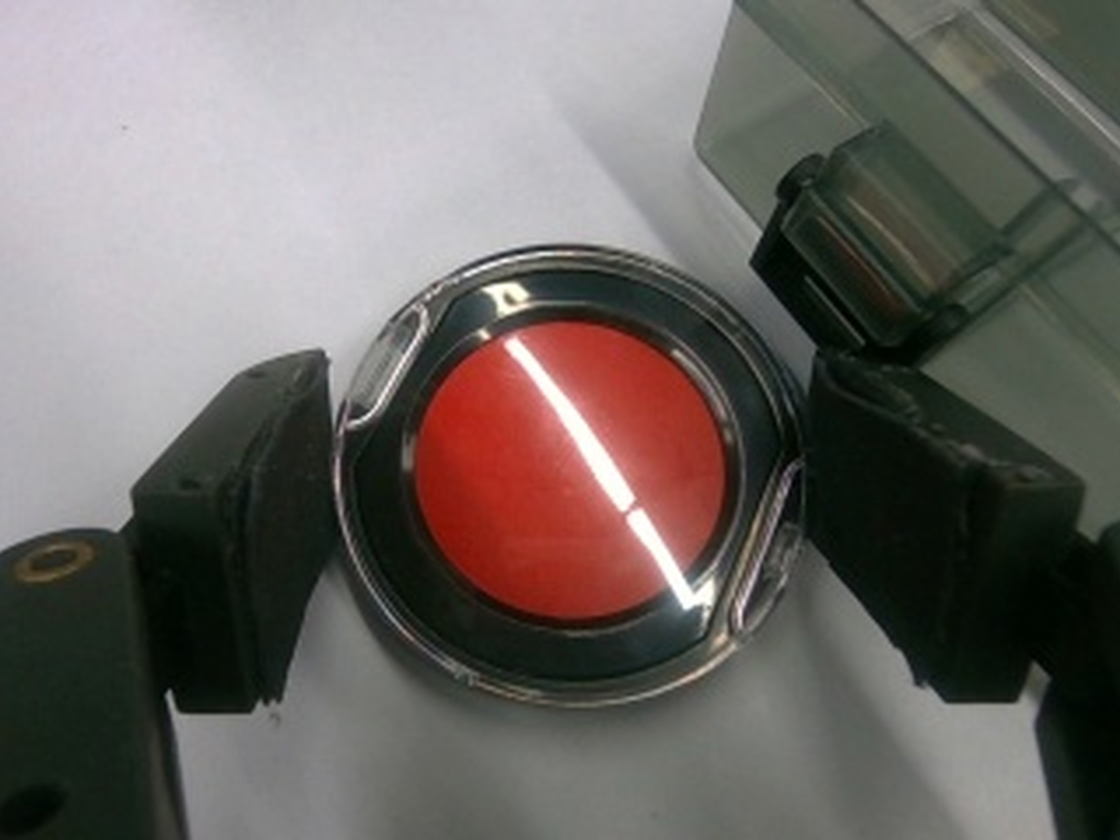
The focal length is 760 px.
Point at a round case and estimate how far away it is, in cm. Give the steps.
Location: (568, 467)
Opposite edges: (568, 246), (568, 701)
Apparent span = 701 - 246 = 455 px
Real span ≈ 5.9 cm
Depth = focal length * real span / apparent span = 760 * 5.9 / 455 = 9.9 cm
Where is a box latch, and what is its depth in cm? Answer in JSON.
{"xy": [866, 236], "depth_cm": 8.4}
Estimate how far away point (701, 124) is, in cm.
11.6
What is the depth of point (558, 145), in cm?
12.2
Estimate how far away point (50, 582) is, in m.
0.061
